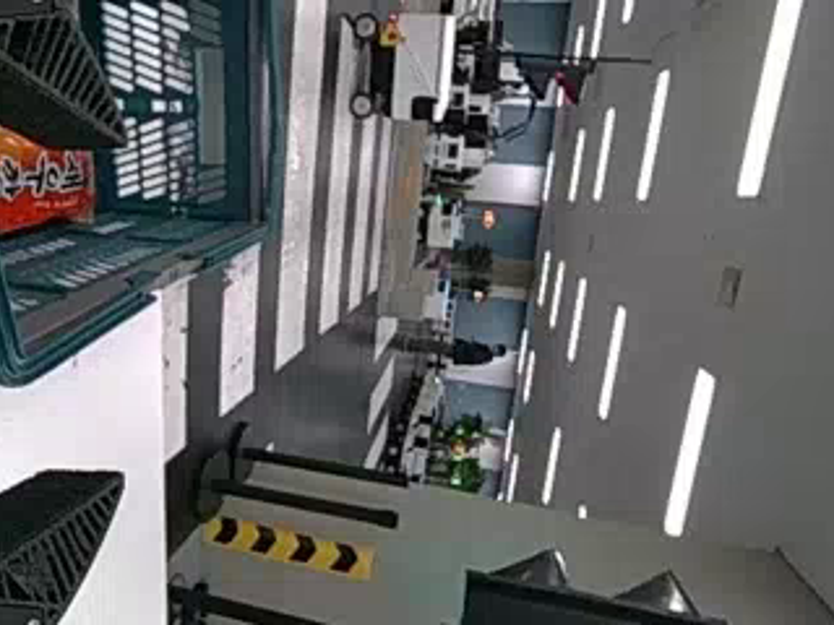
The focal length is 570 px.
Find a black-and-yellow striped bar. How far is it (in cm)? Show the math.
Pixel: (280, 545)
Opposite edges: (204, 529), (372, 566)
Apparent size = √((372 − 204)² + (566 − 529)²) = 172 px
Physical size ≈ 79.3 cm
Distance = focal length × physical size / apparent size = 570 × 79.3 / 172 = 262.8 cm
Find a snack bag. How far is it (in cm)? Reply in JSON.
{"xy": [35, 180], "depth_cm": 36.9}
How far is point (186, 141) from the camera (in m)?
0.467
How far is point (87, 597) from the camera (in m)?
0.550
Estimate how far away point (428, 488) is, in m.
3.111
